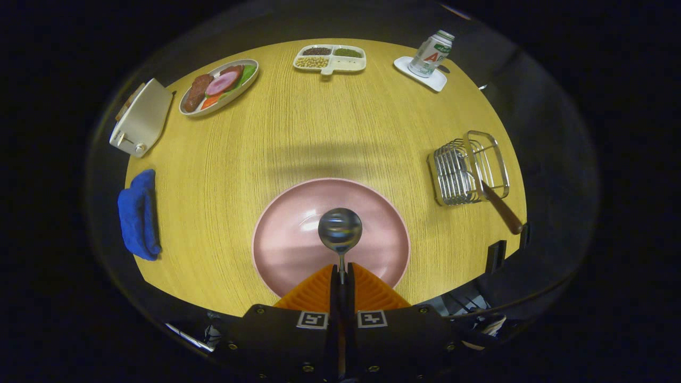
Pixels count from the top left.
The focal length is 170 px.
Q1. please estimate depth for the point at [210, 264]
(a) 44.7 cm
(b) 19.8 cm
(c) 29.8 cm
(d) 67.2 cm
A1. b

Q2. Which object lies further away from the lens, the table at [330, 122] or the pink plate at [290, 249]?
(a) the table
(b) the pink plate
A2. a

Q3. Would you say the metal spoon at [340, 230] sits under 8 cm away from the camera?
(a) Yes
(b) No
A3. b

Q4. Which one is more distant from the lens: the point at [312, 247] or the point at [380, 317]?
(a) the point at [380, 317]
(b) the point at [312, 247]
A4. b

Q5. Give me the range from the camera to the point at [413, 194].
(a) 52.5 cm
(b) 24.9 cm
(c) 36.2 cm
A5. b

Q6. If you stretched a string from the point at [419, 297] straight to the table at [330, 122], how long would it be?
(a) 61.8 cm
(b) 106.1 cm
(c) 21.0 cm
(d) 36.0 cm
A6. d

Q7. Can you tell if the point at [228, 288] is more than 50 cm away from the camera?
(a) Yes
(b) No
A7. b

